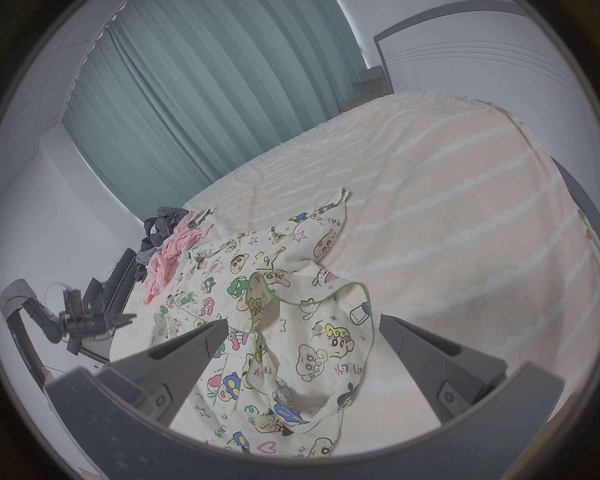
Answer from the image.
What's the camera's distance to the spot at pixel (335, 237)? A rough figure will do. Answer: approximately 28 cm
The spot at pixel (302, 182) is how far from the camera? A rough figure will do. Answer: approximately 48 cm
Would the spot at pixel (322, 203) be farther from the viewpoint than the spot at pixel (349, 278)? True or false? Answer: true
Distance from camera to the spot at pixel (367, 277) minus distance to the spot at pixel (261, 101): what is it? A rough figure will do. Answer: approximately -80 cm
